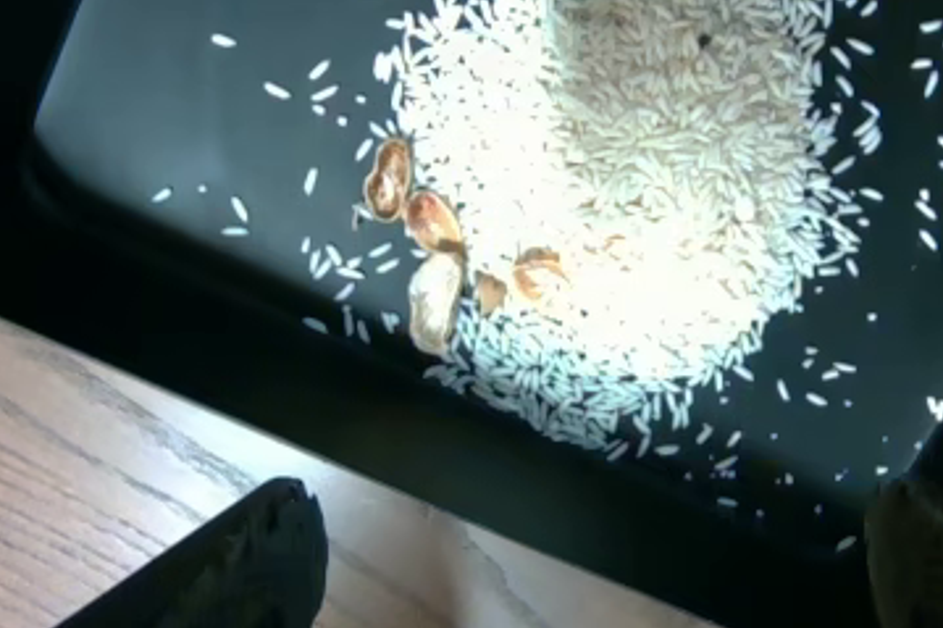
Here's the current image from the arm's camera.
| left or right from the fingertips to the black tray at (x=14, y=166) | Left. |
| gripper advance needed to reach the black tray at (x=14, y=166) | 12.0 cm. |
